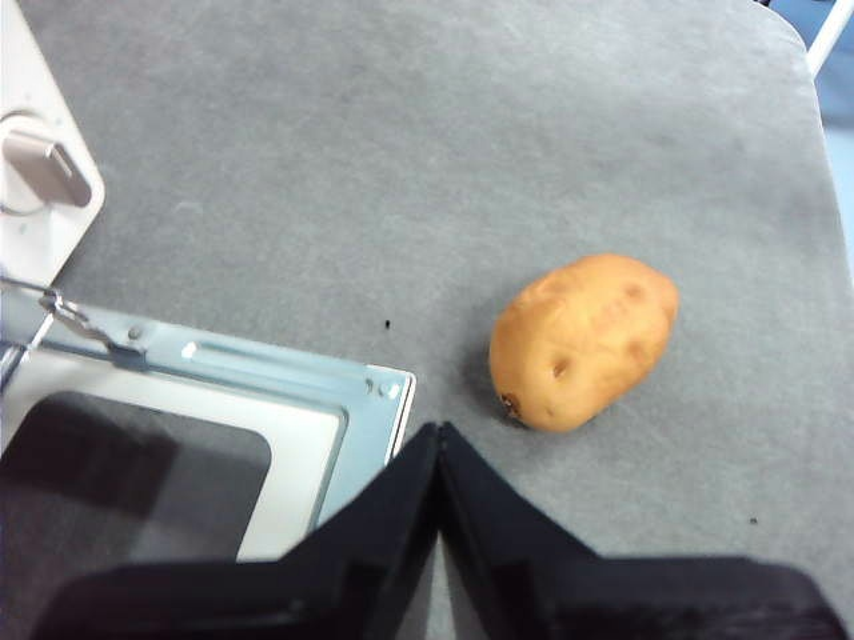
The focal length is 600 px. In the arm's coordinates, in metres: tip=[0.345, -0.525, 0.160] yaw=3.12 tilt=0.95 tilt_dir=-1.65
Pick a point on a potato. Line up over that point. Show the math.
Potato: at (583, 343)
Spot straight below the gripper: (415, 590)
Offset right in the image ≈ 0.063 m
Offset up in the image ≈ 0.082 m
Image right, in the arm's axes = (cos(yaw), sin(yaw)) = (cos(3.12), sin(3.12)) = (-1.000, 0.022)
Image up, in the arm's axes = (-sin(yaw), cos(yaw)) = (-0.022, -1.000)
Move = offset right * image right + offset up * image up = 0.063 * (-1.000, 0.022) + 0.082 * (-0.022, -1.000) = (-0.065, -0.081) m
New position = tip + move = (0.345, -0.525) + (-0.065, -0.081) = (0.280, -0.606) m
Distance to move = sqrt((-0.065)^2 + (-0.081)^2) = 0.104 m
Lined up before moving (within 0.02 m)? 0.104 >= 0.02, so no
